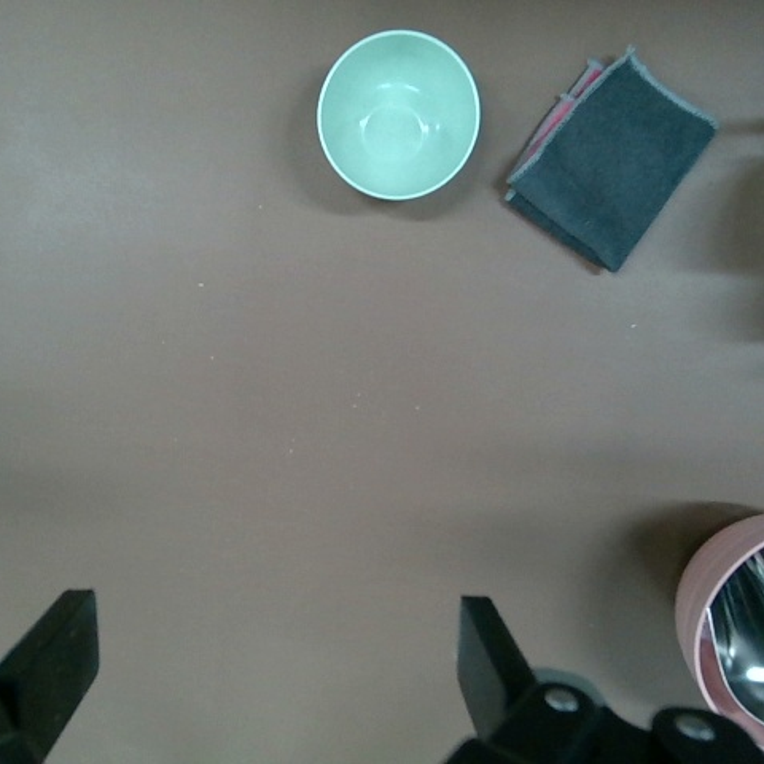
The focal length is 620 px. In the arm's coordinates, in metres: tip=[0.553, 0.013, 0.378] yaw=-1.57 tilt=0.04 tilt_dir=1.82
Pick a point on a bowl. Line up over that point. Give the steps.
Bowl: at (400, 96)
Going straight down, the gripper lands at: (325, 397)
Error right in the image ≈ 0.063 m
Error up in the image ≈ 0.243 m
Image right, in the arm's axes = (cos(yaw), sin(yaw)) = (cos(-1.57), sin(-1.57)) = (0.001, -1.000)
Image up, in the arm's axes = (-sin(yaw), cos(yaw)) = (1.000, 0.001)
Move = error right × image right + error up × image up = 0.063 × (0.001, -1.000) + 0.243 × (1.000, 0.001) = (0.243, -0.063) m
Target = tip + move = (0.553, 0.013) + (0.243, -0.063) = (0.796, -0.050) m
Length of the move = √(0.243² + (-0.063)²) = 0.251 m
Lined up to begin with (within 0.02 m)? 0.251 ≥ 0.02, so no
